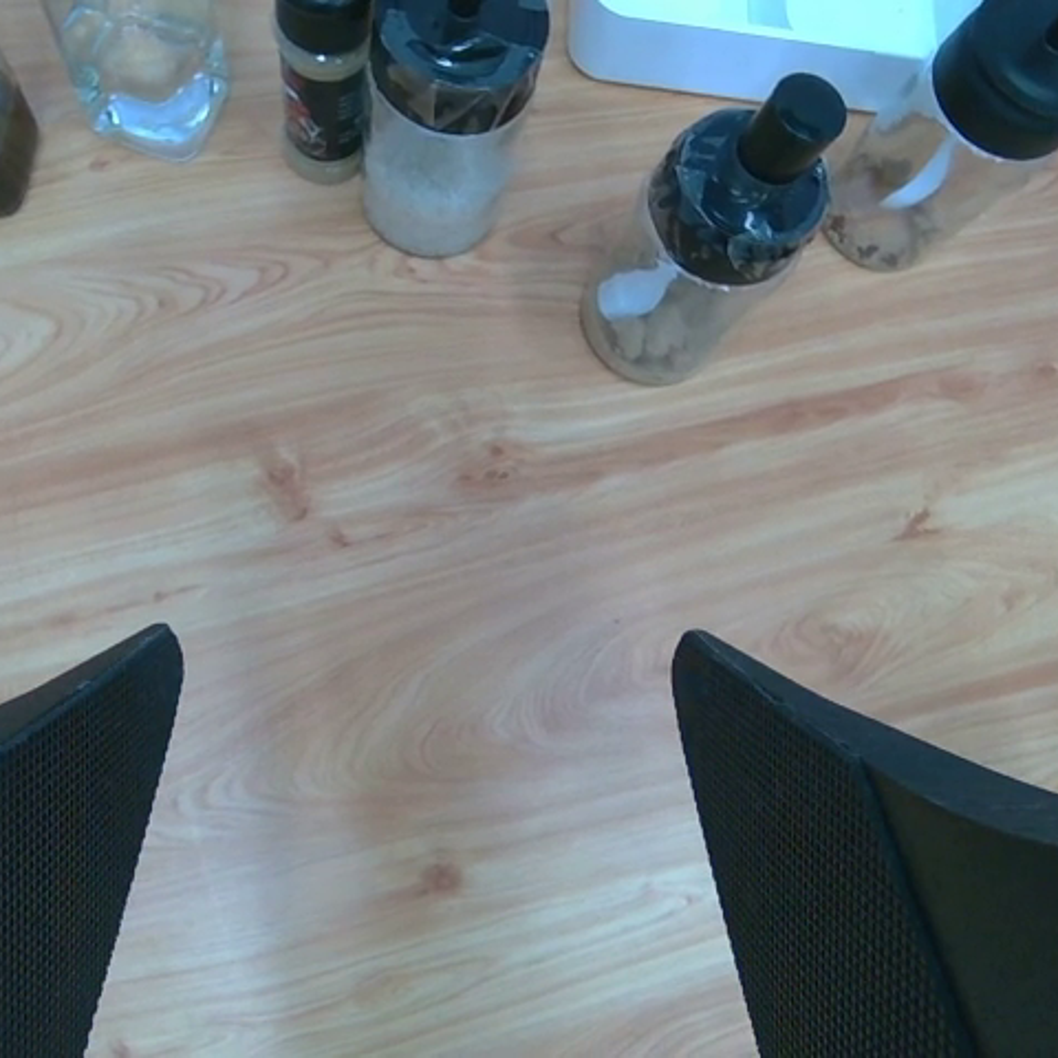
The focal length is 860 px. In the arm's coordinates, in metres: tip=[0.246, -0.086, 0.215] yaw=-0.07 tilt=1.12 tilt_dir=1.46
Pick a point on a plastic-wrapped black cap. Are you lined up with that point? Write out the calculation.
Plastic-wrapped black cap: pixel (1026, 71)
Where the gripper would land if lowered vertically: (385, 713)
Error right in the picture ≈ 0.227 m
Error up in the picture ≈ 0.226 m
Picture right, in the arm's axes = (cos(yaw), sin(yaw)) = (cos(-0.07), sin(-0.07)) = (0.998, -0.070)
Picture up, in the arm's axes = (-sin(yaw), cos(yaw)) = (0.070, 0.998)
Move = error right * picture right + error up * picture up = 0.227 * (0.998, -0.070) + 0.226 * (0.070, 0.998) = (0.242, 0.210) m
Target = tip + move = (0.246, -0.086) + (0.242, 0.210) = (0.488, 0.124) m
Distance to move = sqrt(0.242^2 + 0.210^2) = 0.320 m
Lined up (within 0.02 m)? 0.320 >= 0.02, so no
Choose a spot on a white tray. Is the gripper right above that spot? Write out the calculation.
White tray: pixel (684, 45)
Where the gripper would land if lowered vertically: (385, 713)
Error right in the picture ≈ 0.130 m
Error up in the picture ≈ 0.300 m
Picture right, in the arm's axes = (cos(yaw), sin(yaw)) = (cos(-0.07), sin(-0.07)) = (0.998, -0.070)
Picture up, in the arm's axes = (-sin(yaw), cos(yaw)) = (0.070, 0.998)
Move = error right * picture right + error up * picture up = 0.130 * (0.998, -0.070) + 0.300 * (0.070, 0.998) = (0.151, 0.290) m
Target = tip + move = (0.246, -0.086) + (0.151, 0.290) = (0.397, 0.204) m
Distance to move = sqrt(0.151^2 + 0.290^2) = 0.327 m
Lined up (within 0.02 m)? 0.327 >= 0.02, so no
